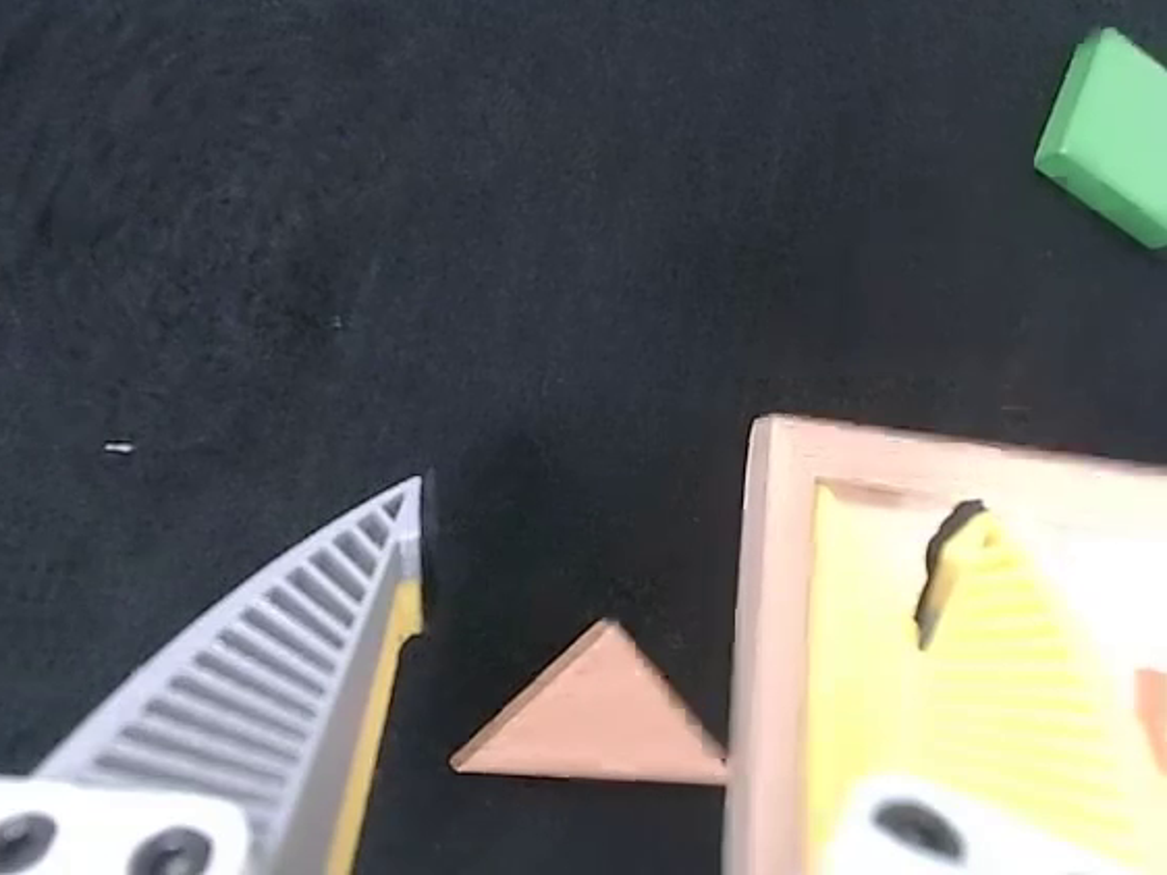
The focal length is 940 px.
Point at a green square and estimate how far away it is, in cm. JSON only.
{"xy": [1105, 131], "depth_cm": 20.0}
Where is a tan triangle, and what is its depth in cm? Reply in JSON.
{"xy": [596, 720], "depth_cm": 16.0}
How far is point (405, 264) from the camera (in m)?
0.17
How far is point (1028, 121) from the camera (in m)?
0.20
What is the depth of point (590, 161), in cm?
17.9
